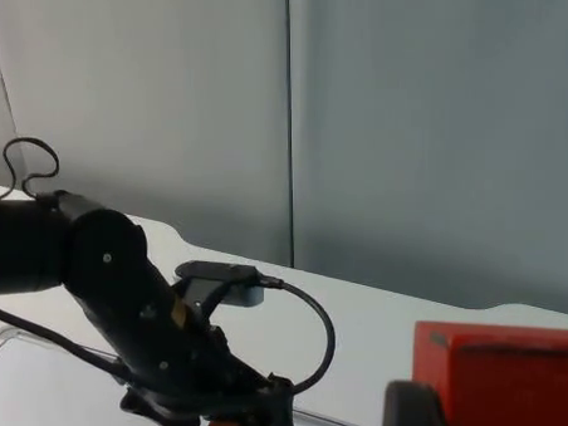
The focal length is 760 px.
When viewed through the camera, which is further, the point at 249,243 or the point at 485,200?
the point at 249,243

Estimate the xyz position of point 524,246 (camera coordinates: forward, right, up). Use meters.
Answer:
(0.808, 0.255, -0.036)

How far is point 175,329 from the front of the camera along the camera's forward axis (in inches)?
20.38

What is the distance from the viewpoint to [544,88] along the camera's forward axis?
704 mm

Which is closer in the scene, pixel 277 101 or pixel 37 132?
pixel 277 101

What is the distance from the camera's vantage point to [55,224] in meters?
0.45

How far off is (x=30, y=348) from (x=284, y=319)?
251 mm

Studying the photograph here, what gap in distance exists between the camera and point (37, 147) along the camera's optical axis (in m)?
1.04

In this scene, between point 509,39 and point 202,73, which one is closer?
point 509,39

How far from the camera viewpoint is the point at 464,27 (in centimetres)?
70.2

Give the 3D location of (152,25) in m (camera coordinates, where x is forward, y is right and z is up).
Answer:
(0.850, -0.143, 0.205)

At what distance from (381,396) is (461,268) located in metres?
0.22

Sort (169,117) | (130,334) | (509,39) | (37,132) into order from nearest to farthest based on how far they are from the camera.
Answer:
(130,334)
(509,39)
(169,117)
(37,132)

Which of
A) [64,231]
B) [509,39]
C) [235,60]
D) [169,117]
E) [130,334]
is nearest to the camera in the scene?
[64,231]

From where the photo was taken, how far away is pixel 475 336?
0.343 ft

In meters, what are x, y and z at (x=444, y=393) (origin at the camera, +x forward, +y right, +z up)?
(0.106, 0.022, -0.025)

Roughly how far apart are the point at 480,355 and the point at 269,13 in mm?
712

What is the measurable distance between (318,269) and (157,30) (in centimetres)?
33.6

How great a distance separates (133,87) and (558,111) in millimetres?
477

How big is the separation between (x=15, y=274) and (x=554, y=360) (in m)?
0.39

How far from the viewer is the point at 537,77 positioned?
700 mm

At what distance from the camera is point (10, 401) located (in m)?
0.70

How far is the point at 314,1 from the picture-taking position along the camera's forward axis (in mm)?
750
